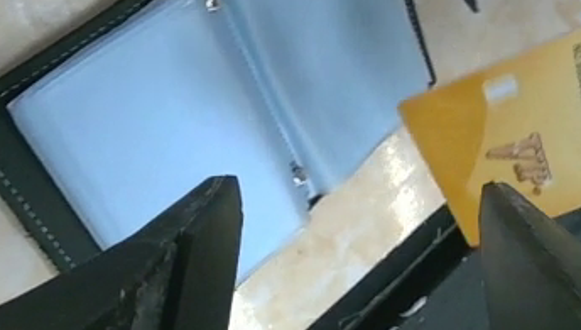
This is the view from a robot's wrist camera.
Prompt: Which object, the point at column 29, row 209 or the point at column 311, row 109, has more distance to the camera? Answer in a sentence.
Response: I think the point at column 311, row 109.

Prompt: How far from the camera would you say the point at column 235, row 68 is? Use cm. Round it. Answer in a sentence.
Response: I'd estimate 23 centimetres.

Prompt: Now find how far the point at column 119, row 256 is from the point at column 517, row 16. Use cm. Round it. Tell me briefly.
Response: Roughly 27 centimetres in a straight line.

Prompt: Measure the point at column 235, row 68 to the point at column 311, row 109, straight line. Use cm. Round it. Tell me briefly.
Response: 4 centimetres

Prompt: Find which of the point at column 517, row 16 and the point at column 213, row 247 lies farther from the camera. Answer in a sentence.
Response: The point at column 517, row 16 lies farther out.

